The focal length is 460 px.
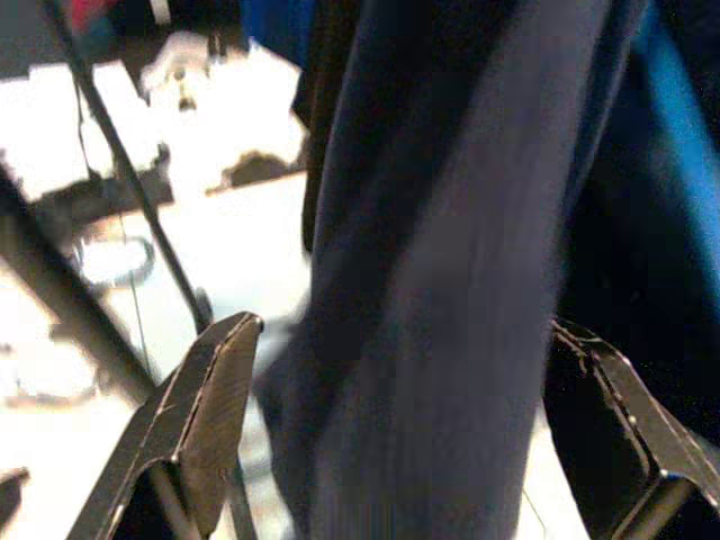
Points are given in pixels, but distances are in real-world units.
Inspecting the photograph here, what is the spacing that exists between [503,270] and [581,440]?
0.034m

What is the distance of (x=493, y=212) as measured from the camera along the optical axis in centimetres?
8.0

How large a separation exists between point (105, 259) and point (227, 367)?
0.999 metres

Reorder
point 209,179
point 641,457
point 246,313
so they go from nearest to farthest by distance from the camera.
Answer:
point 641,457, point 246,313, point 209,179

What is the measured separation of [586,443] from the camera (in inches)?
3.18

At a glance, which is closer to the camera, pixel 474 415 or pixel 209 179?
pixel 474 415

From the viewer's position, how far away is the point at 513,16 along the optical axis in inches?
3.13

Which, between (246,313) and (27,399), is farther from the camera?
(27,399)

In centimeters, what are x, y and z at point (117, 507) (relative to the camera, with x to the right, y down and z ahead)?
(-3.3, 3.2, 6.0)

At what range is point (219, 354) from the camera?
0.087 metres

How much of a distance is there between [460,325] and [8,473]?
36.72 inches

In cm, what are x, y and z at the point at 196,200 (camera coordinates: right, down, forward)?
(-39.6, -16.1, 107.2)

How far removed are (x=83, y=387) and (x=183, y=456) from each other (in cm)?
92.0

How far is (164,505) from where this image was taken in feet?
0.224

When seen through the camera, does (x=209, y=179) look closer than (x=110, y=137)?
No

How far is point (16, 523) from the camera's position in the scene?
70.7cm

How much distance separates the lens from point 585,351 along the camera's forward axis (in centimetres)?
8.4

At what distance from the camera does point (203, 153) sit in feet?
3.698

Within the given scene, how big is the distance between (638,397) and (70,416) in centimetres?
94.8

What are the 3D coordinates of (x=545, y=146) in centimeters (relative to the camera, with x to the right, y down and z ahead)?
(3.2, -2.2, 8.1)

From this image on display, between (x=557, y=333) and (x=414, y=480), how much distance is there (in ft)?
0.133

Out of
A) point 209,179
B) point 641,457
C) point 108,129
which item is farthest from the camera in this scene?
point 209,179

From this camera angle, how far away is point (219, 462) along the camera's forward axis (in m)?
0.083
